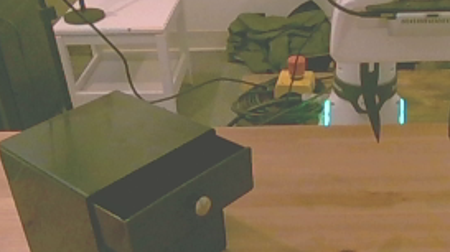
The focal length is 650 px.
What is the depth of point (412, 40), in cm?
69.5
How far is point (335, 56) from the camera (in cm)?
70.8
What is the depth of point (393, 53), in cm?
70.3
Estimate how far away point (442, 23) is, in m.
0.688
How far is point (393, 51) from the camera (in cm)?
70.2
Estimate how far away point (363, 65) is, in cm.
71.8
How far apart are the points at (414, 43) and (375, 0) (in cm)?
6.7
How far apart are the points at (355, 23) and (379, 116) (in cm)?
11.3
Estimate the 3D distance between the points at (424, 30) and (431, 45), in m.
0.018
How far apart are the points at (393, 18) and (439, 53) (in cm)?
6.4
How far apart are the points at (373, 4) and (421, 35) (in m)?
0.065
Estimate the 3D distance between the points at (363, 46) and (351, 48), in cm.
1.3
